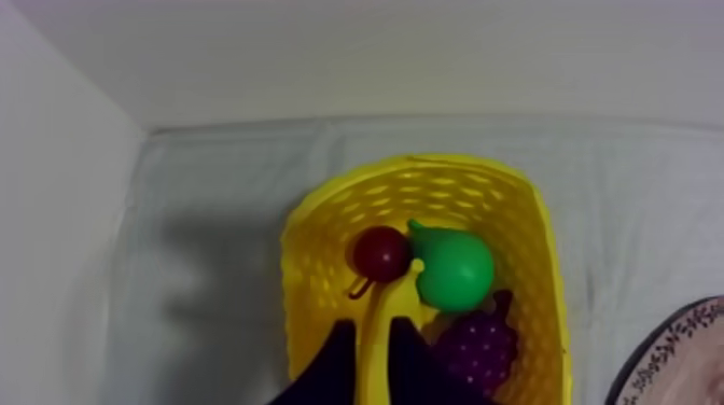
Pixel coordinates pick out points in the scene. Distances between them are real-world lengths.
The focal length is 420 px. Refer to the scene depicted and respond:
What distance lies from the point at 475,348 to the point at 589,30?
0.914 feet

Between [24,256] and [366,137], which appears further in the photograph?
[366,137]

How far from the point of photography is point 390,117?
0.431 m

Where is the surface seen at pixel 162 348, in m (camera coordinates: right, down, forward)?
(-0.209, 0.149, 0.383)

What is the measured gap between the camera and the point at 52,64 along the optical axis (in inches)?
12.14

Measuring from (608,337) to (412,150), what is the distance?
0.896 ft

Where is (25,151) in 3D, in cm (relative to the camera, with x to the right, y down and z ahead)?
(-30.6, -5.0, 28.7)

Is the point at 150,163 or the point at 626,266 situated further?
the point at 150,163

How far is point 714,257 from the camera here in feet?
1.106

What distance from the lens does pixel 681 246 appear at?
348 mm

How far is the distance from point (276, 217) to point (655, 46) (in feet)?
1.322

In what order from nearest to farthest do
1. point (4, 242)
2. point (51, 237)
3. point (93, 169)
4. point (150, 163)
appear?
point (4, 242), point (51, 237), point (93, 169), point (150, 163)

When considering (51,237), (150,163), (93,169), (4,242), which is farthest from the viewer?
(150,163)

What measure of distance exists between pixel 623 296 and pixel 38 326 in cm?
56.8

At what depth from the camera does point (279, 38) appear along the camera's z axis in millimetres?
331

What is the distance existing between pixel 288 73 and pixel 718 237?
50.0 cm

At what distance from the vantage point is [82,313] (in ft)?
1.187

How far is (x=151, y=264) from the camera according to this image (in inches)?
16.15

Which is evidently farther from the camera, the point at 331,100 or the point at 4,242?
the point at 331,100

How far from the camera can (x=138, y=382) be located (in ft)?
1.228

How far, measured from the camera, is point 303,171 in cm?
42.0

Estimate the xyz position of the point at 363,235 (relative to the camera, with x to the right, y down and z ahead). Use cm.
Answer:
(0.2, 2.4, 35.3)

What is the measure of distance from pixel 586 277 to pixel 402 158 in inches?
8.71
